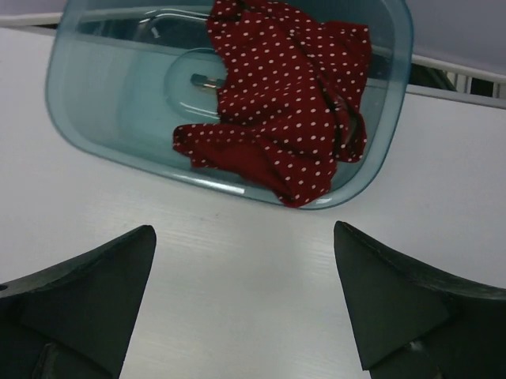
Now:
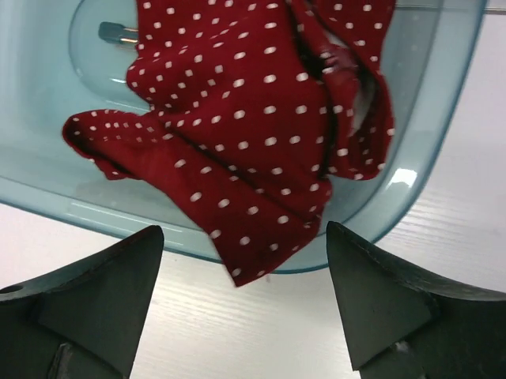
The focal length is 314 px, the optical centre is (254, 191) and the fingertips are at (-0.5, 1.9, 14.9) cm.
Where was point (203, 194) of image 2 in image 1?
[280, 161]
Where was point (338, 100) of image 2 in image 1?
[342, 122]
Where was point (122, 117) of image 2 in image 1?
[218, 128]
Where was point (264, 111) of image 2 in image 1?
[311, 124]
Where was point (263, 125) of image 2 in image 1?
[310, 130]
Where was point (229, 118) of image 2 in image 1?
[293, 127]
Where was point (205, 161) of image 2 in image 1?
[278, 147]
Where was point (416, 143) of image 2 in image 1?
[376, 150]
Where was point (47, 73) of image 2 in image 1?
[146, 101]
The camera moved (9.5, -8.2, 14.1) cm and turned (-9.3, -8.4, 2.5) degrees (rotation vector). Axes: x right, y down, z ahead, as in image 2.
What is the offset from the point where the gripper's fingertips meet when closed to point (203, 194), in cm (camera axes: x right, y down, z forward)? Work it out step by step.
Same point in image 1: (280, 161)
Lens distortion: small
Corrected for the turn = (280, 161) rotated by (9.3, 8.4, -2.5) degrees = (326, 105)
Disparity in x = 326 − 203 = 123 px
Pixels from centre = 326 − 254 = 72 px
Depth = (focal length × move right − pixels from centre × move ahead) / disparity = (314 × 9.5 − 72 × 14.1) / 123 = (2983 − 1015.2) / 123 = 1967.8 / 123 = 16.0 cm
Right of the camera = (x − centre x) × depth / focal length = (203 − 254) × 16.0 / 314 = -2.6 cm
Down from the camera = (y − centre y) × depth / focal length = (194 − 191) × 16.0 / 314 = 0.2 cm
Offset = (right, down, depth) − fingertips = (-2.6, 0.2, 16.0) − (-0.5, 1.9, 14.9) = (-2.1, -1.7, 1.1) cm
Would the fingertips close on that exact spot? no
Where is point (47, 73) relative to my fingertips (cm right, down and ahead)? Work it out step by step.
Same point in image 1: (146, 101)
Lens distortion: small
Corrected for the turn = (146, 101) rotated by (9.3, 8.4, -2.5) degrees = (186, 52)
Disparity in x = 186 − 47 = 139 px
Pixels from centre = 186 − 254 = -68 px
Depth = (focal length × move right − pixels from centre × move ahead) / disparity = (314 × 9.5 − (-68) × 14.1) / 139 = (2983 − (-958.8)) / 139 = 3941.8 / 139 = 28.4 cm
Right of the camera ≈ -19.0 cm
Down from the camera ≈ -10.8 cm
Offset = (right, down, depth) − fingertips = (-19.0, -10.8, 28.4) − (-0.5, 1.9, 14.9) = (-18.5, -12.7, 13.5) cm
Would the fingertips close on that exact spot? no
